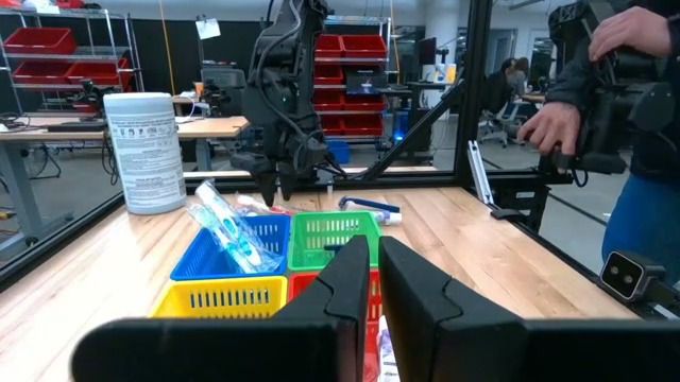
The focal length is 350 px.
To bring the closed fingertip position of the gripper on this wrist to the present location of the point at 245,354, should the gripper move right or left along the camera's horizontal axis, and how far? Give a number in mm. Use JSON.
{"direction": "left", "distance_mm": 20}

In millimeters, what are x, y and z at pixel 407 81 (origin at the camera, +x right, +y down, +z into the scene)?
(683, -1204, 3632)

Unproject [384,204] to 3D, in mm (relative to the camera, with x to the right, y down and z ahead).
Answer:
(78, 18, 650)

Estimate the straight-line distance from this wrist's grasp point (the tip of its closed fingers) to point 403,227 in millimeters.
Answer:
484

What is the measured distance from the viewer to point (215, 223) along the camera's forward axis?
0.427 metres

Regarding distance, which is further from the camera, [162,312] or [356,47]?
[356,47]

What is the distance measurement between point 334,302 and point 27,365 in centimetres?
38.9

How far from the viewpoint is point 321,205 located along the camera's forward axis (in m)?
0.684

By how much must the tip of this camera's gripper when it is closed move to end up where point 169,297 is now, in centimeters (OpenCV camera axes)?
(-16.9, 7.5, 20.4)

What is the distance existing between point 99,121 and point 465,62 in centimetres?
213.7

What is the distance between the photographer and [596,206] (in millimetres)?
2923

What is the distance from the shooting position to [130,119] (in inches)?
22.43

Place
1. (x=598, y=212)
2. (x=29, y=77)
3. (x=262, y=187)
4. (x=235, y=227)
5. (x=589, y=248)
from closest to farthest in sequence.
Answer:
(x=235, y=227)
(x=262, y=187)
(x=589, y=248)
(x=598, y=212)
(x=29, y=77)

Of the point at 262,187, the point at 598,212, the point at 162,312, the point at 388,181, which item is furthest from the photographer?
the point at 598,212

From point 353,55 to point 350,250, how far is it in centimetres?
396.5

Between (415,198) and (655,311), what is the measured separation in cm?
41.0

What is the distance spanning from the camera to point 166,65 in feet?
12.550

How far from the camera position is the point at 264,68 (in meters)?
0.484

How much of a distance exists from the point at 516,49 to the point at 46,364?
4.936 metres

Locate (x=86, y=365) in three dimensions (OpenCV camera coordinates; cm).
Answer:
(-2.7, 1.8, 3.6)

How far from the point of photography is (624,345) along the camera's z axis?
0.113ft

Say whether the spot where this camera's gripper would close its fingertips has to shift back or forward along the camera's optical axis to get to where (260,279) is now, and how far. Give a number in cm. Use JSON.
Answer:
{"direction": "forward", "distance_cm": 22.3}

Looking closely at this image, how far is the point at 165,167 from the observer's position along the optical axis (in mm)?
621

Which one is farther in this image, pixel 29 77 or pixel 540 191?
pixel 29 77

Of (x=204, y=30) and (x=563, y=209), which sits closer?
(x=563, y=209)

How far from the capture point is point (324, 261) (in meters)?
0.472

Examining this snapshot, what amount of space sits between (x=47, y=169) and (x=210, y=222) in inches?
174.82
